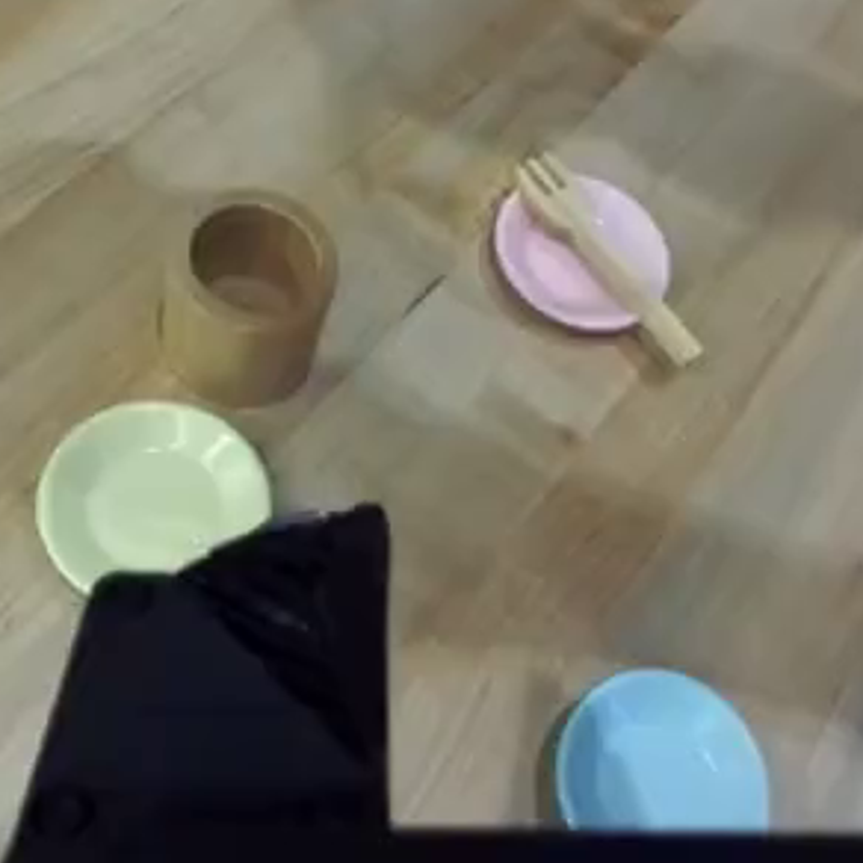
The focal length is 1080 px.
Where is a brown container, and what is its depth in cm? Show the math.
Position in the image: (255, 270)
Edges: (214, 401), (276, 195)
Span in pixels = sqrt((276 - 214)**2 + (401 - 195)**2) = 215 px
Actual span ~ 7.8 cm
Depth = focal length * actual span / span in pixels = 1080 * 7.8 / 215 = 39.2 cm
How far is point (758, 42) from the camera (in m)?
0.561
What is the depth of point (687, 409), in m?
0.455
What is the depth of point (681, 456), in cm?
44.5
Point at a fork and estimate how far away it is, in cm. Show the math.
Position in the image: (551, 187)
Edges: (526, 159), (681, 364)
Span in pixels = sqrt((681 - 526)**2 + (364 - 159)**2) = 257 px
Actual span ~ 11.2 cm
Depth = focal length * actual span / span in pixels = 1080 * 11.2 / 257 = 47.1 cm
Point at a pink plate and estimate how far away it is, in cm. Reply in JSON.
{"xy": [551, 276], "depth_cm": 46.1}
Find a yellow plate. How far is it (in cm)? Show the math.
Position in the image: (155, 486)
Edges: (43, 539), (244, 439)
Span in pixels = sqrt((244 - 43)**2 + (539 - 439)**2) = 225 px
Actual span ~ 7.7 cm
Depth = focal length * actual span / span in pixels = 1080 * 7.7 / 225 = 37.0 cm
